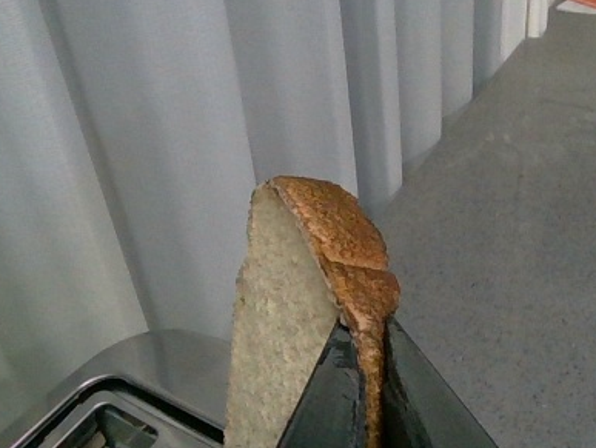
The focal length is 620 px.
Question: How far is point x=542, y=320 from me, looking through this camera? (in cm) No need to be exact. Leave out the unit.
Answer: 50

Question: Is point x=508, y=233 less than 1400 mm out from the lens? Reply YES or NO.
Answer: YES.

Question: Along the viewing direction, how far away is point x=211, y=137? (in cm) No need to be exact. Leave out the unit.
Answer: 45

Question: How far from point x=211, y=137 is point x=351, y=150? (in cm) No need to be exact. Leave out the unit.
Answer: 18

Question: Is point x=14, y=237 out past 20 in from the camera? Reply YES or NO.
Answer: NO.

